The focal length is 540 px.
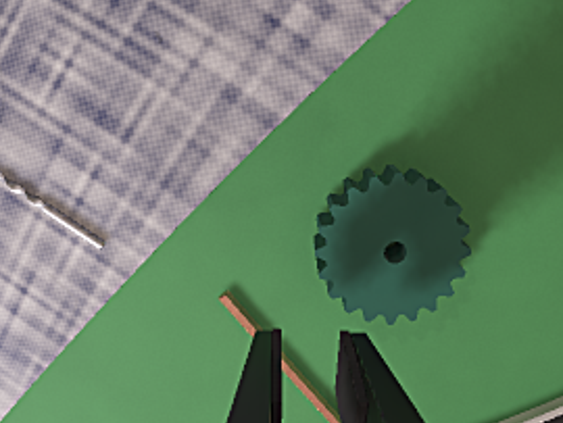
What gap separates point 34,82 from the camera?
14.4 centimetres

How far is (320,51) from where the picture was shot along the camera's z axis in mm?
142

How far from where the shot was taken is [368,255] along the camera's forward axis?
14.3cm

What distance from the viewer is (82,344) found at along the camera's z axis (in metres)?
0.166

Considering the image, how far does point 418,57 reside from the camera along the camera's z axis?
14.1cm

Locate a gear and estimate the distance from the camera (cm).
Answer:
[382, 224], 14.0 cm

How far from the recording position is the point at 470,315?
0.161m

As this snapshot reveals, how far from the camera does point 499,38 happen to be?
13.9 centimetres
